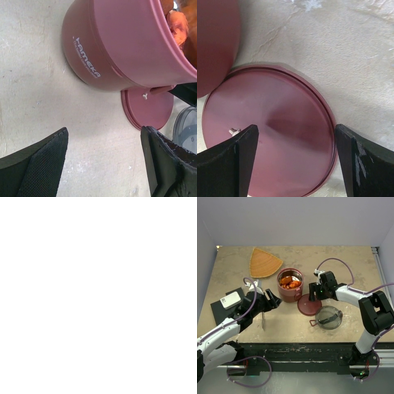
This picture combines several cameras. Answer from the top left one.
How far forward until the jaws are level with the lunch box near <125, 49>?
2.0 inches.
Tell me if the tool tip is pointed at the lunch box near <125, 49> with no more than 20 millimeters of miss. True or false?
False.
